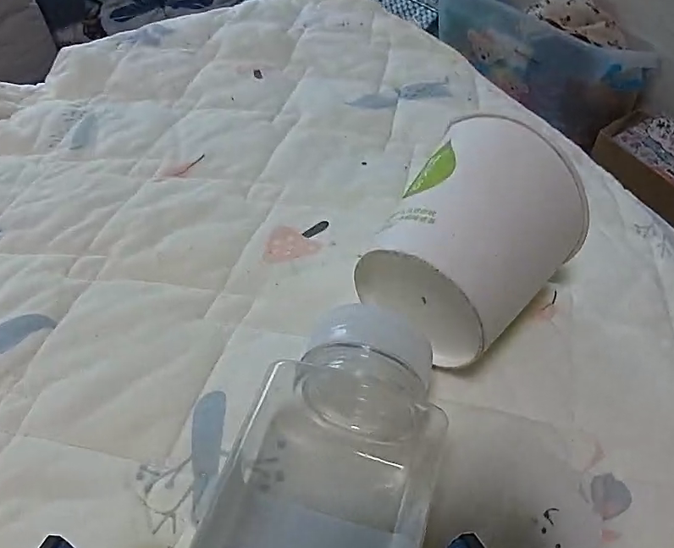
From the camera's point of view, is the white paper cup at (487, 232) or the white quilt at (56, 299) farther away? Tell me briefly.
The more distant is the white quilt.

Which one is more distant from the lens: point (389, 276) or point (520, 49)? Tell me briefly.
Point (520, 49) is further away.

In the actual world, the white quilt at (56, 299) is how far from point (520, 49)? Tell me briefly.
That's roughly 96.5 cm.

Please identify which of point (183, 192) and point (84, 374) is nearest the camera. Tell me briefly.
Looks like point (84, 374).

